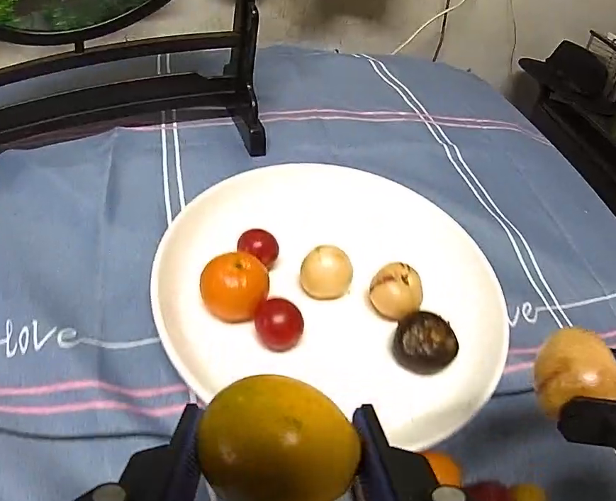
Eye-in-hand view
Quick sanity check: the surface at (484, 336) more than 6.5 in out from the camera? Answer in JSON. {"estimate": true}
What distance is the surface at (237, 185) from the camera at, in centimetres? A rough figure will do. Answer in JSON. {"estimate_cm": 35}
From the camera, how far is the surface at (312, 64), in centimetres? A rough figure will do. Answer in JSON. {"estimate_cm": 59}
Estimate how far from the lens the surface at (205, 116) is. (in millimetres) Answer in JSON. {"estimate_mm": 487}
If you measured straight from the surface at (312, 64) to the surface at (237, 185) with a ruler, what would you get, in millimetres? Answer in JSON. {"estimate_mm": 325}
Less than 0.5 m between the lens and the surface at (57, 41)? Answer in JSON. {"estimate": true}
